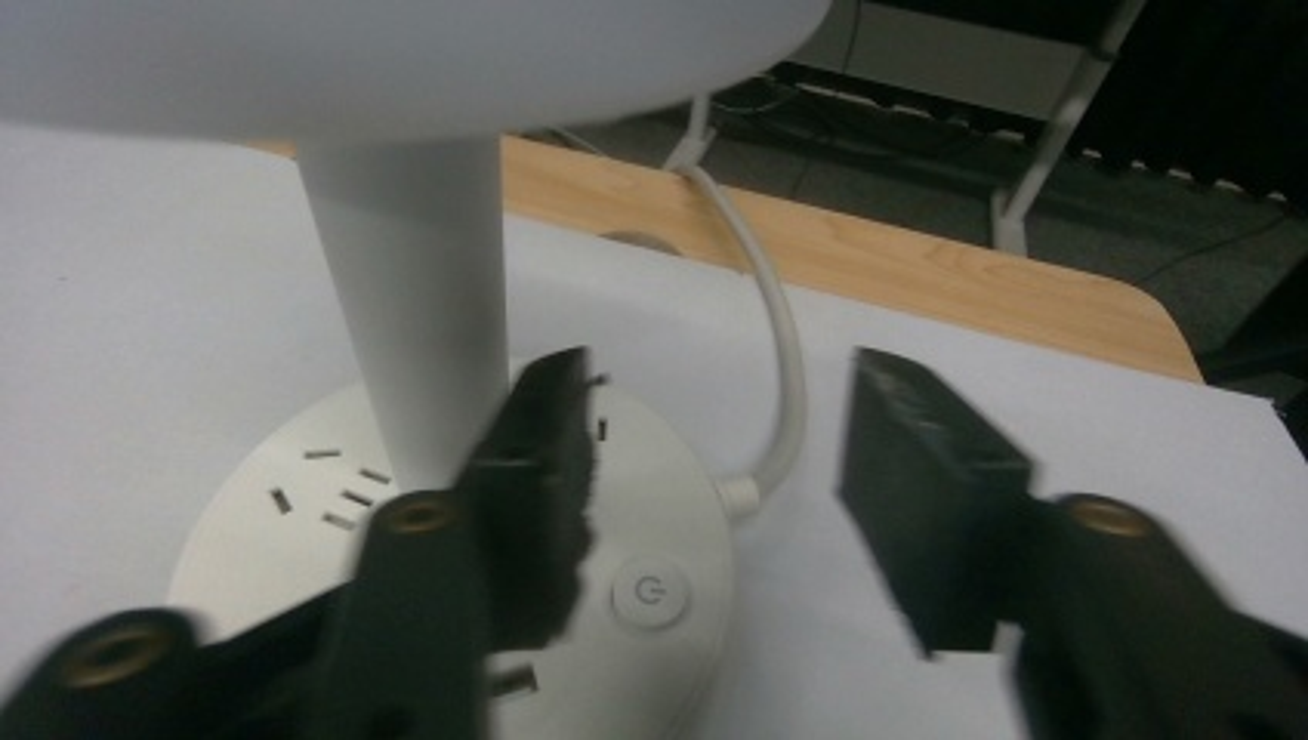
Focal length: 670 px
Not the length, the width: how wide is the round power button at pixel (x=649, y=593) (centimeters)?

1.6

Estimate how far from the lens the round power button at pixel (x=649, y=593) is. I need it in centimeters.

13.9

